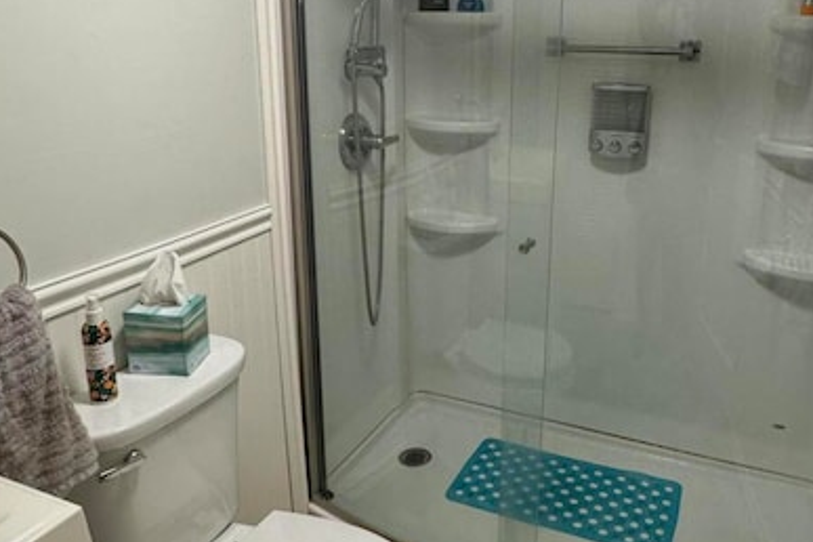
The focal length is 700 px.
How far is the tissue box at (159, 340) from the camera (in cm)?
131.6
